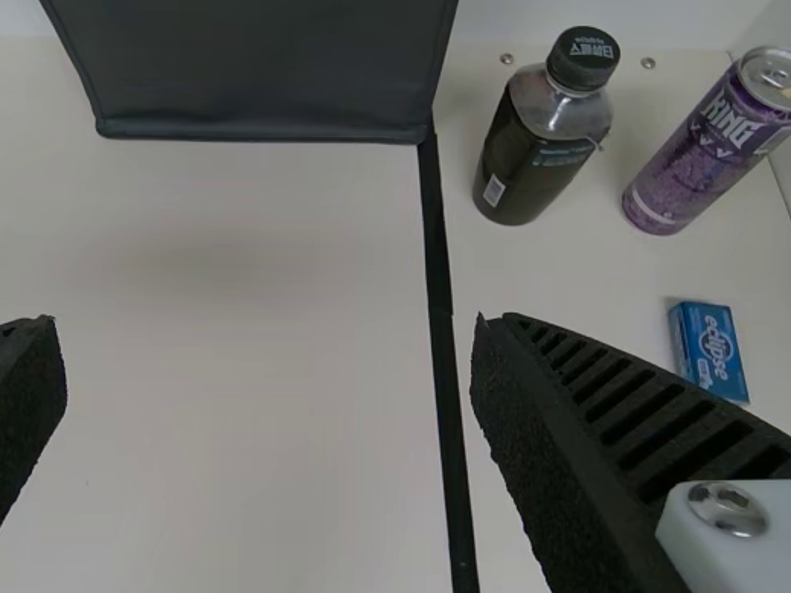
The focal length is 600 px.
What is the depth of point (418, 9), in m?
0.421
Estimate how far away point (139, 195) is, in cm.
51.6
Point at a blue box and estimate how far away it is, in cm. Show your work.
Position in the image: (710, 349)
Opposite edges: (676, 359), (738, 347)
Size in pixels = √((738 - 676)² + (359 - 347)²) = 63 px
Real size ≈ 4.5 cm
Distance from the camera = focal length · real size / size in pixels = 600 · 4.5 / 63 = 42.9 cm
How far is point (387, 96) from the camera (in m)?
0.499
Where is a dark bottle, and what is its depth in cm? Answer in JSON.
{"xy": [546, 134], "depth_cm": 39.9}
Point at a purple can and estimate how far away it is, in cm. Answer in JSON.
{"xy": [714, 141], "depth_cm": 40.8}
